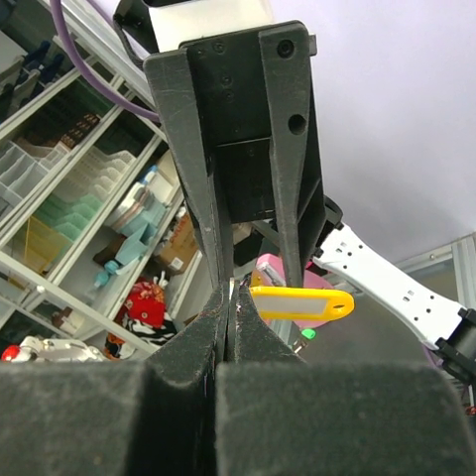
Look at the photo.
[INFO] the yellow tag at [277, 302] offset from gripper (L/R): Right by 1.7 centimeters.
